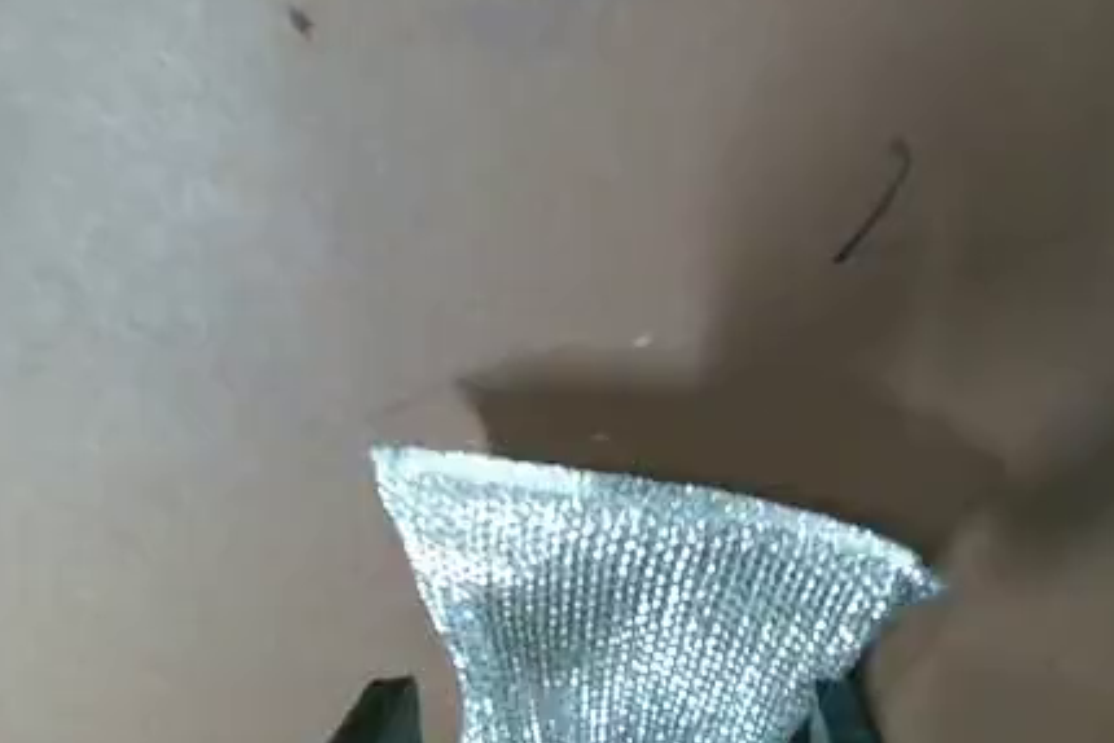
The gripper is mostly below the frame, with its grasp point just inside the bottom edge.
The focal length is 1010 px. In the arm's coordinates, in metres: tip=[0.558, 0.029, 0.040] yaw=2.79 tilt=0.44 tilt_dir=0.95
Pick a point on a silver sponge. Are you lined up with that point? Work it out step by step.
Silver sponge: at (641, 630)
Spot straight below the gripper: (636, 642)
Error right in the picture ~ 0.000 m
Error up in the picture ~ 0.002 m
Picture right, in the arm's axes = (cos(yaw), sin(yaw)) = (cos(2.79), sin(2.79)) = (-0.939, 0.344)
Picture up, in the arm's axes = (-sin(yaw), cos(yaw)) = (-0.344, -0.939)
Move = error right * picture right + error up * picture up = 0.000 * (-0.939, 0.344) + 0.002 * (-0.344, -0.939) = (-0.001, -0.002) m
Target = tip + move = (0.558, 0.029) + (-0.001, -0.002) = (0.557, 0.027) m
Distance to move = sqrt((-0.001)**2 + (-0.002)**2) = 0.002 m
Lined up (within 0.02 m)? 0.002 < 0.02, so yes
